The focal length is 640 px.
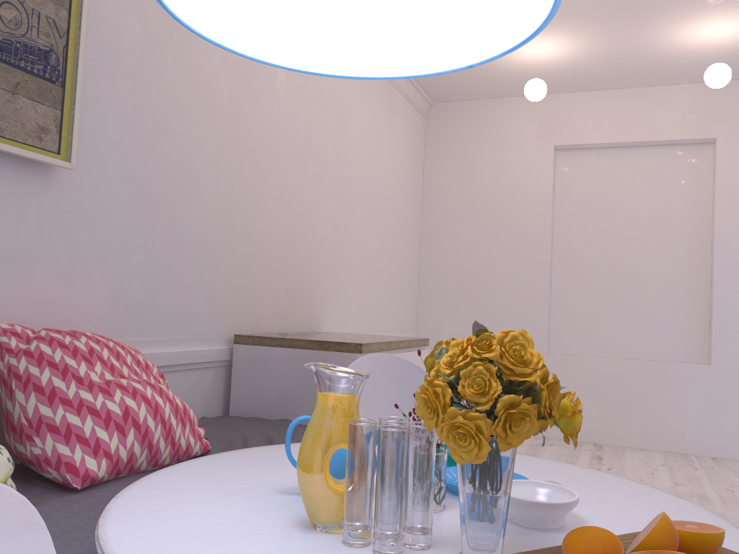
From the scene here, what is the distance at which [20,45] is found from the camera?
1896mm

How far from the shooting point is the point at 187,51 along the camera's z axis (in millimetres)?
2714

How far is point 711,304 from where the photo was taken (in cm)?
501

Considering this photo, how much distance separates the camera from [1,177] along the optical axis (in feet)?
6.30

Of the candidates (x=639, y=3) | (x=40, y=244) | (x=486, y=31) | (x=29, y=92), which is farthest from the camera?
(x=639, y=3)

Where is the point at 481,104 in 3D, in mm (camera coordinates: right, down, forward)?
(1006, -1542, 5735)

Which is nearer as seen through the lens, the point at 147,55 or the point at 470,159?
the point at 147,55

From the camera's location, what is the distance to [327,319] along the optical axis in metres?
4.06

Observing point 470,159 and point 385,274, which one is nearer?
point 385,274

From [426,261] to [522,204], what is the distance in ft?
3.21

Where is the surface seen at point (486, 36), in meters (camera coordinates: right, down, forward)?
(0.19, -0.40, 1.06)

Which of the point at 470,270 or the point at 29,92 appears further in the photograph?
the point at 470,270

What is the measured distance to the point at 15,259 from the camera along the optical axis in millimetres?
1972

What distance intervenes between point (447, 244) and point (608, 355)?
1.66 metres

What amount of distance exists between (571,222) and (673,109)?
1.18m

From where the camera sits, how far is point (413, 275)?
18.7ft

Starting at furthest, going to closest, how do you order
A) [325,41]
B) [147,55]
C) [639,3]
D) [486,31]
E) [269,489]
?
[639,3], [147,55], [269,489], [325,41], [486,31]

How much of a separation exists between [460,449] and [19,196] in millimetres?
1725

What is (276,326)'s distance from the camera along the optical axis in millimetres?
3467

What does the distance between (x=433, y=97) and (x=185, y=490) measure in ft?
16.6

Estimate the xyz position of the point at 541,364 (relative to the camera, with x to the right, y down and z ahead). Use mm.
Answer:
(231, 118, 858)

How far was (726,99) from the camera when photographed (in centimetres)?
501

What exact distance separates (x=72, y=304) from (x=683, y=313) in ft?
15.2
